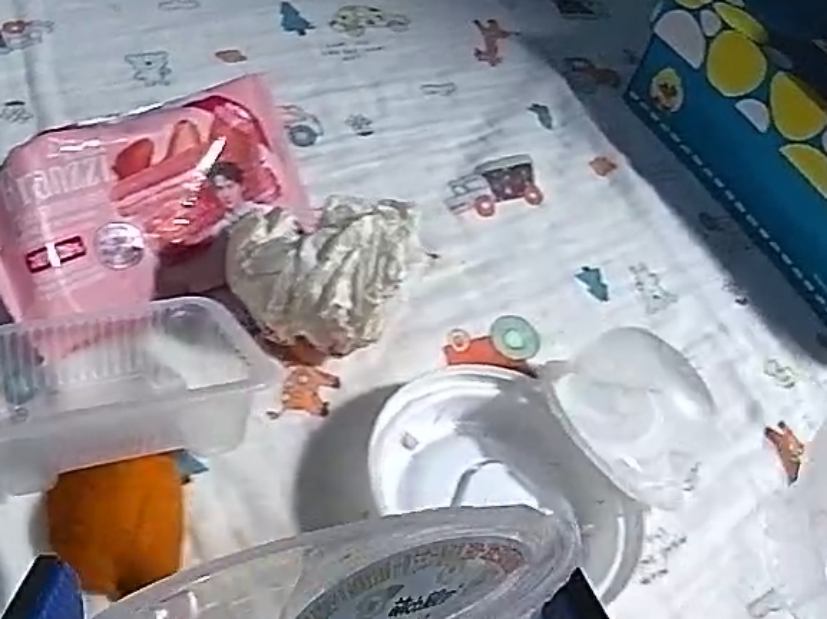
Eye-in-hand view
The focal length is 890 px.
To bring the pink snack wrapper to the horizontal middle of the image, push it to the right.
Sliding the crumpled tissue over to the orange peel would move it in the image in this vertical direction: down.
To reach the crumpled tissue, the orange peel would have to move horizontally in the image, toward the right.
